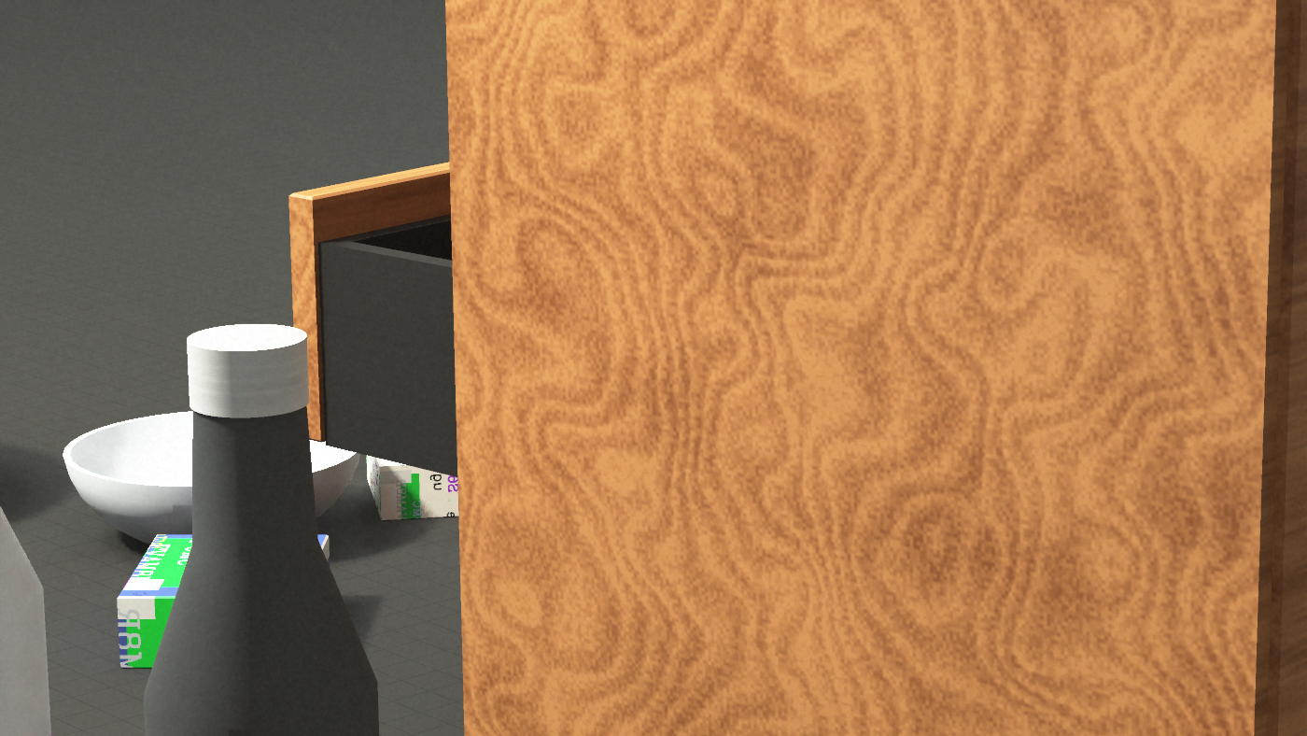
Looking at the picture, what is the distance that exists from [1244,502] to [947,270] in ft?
0.37

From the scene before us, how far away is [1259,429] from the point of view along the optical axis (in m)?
0.94

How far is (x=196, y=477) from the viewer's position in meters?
0.88

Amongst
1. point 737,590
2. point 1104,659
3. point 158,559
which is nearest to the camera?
point 1104,659

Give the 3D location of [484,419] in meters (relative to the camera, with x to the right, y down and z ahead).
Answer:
(-0.055, 0.017, 1.137)

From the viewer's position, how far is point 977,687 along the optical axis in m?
1.02

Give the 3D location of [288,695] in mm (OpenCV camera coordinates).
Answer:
(-91, 82, 877)

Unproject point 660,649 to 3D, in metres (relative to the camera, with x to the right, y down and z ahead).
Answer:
(0.002, 0.088, 1.102)

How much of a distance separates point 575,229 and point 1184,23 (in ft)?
0.78

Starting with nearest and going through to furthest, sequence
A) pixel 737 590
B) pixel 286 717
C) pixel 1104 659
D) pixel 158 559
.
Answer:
1. pixel 286 717
2. pixel 1104 659
3. pixel 737 590
4. pixel 158 559

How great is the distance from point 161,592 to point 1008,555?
17.96 inches

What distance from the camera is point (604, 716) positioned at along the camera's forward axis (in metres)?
1.12

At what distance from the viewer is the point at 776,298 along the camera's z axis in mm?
1042

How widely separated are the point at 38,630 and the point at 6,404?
0.96 m

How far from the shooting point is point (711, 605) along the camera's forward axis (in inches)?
42.66

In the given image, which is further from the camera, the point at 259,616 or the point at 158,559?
the point at 158,559

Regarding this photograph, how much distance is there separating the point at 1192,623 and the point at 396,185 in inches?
15.11

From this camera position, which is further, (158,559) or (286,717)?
(158,559)

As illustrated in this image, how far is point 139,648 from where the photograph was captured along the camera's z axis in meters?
1.35

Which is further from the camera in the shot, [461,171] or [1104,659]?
[461,171]

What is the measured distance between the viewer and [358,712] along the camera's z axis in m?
0.89

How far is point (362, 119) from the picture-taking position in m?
2.57

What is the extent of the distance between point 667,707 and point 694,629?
3.0 cm
